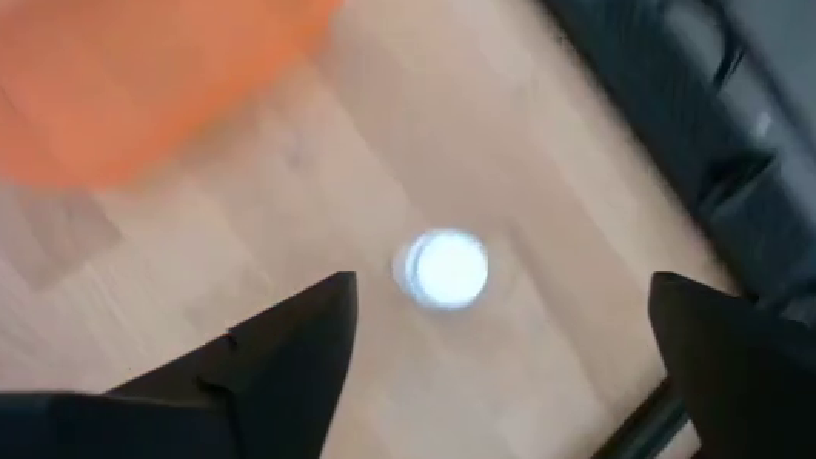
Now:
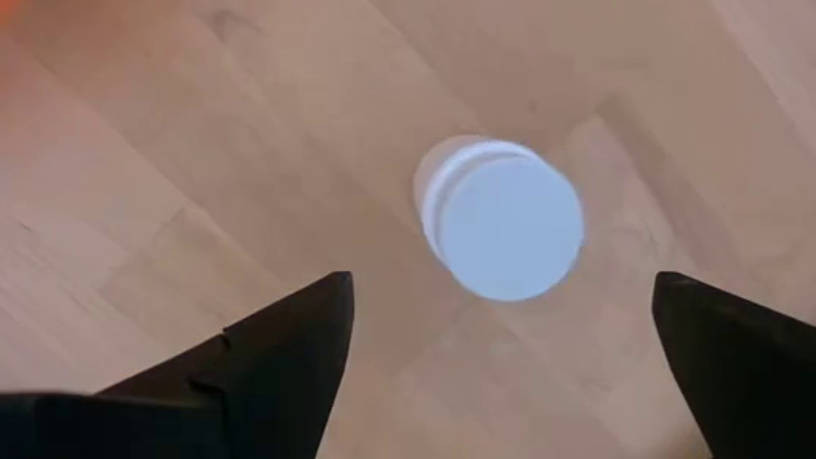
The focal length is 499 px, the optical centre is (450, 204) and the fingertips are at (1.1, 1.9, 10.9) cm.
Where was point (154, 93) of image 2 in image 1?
[249, 196]
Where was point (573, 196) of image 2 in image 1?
[485, 274]
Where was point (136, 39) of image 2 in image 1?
[246, 168]
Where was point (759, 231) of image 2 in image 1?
[599, 311]
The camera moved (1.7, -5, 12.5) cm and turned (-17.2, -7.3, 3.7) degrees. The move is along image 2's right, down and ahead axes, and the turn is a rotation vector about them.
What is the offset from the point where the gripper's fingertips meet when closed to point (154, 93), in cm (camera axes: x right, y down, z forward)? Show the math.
In image 1: (249, 196)
Lens distortion: small
With the camera's turn undone = (249, 196) rotated by (17.2, 7.3, -3.7) degrees = (308, 56)
Shift in x = 308 - 154 = 154 px
Pixels from centre = 308 - 450 = -142 px
Depth = (focal length × move right - pixels from centre × move ahead) / shift = (499 × 1.7 - (-142) × 12.5) / 154 = (848.3 - (-1775)) / 154 = 2623.3 / 154 = 17.0 cm
Right of the camera = (x - centre x) × depth / focal length = (154 - 450) × 17.0 / 499 = -10.1 cm
Down from the camera = (y - centre y) × depth / focal length = (93 - 204) × 17.0 / 499 = -3.8 cm
Offset = (right, down, depth) - fingertips = (-10.1, -3.8, 17.0) - (1.1, 1.9, 10.9) = (-11.2, -5.7, 6.1) cm
Between the fingers? no
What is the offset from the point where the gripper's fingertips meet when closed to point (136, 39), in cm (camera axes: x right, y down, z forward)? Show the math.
In image 1: (246, 168)
Lens distortion: small
With the camera's turn undone = (246, 168) rotated by (17.2, 7.3, -3.7) degrees = (300, 26)
Shift in x = 300 - 136 = 164 px
Pixels from centre = 300 - 450 = -150 px
Depth = (focal length × move right - pixels from centre × move ahead) / shift = (499 × 1.7 - (-150) × 12.5) / 164 = (848.3 - (-1875)) / 164 = 2723.3 / 164 = 16.6 cm
Right of the camera ≈ -10.6 cm
Down from the camera ≈ -5.6 cm
Offset = (right, down, depth) - fingertips = (-10.6, -5.6, 16.6) - (1.1, 1.9, 10.9) = (-11.7, -7.5, 5.7) cm
Between the fingers? no
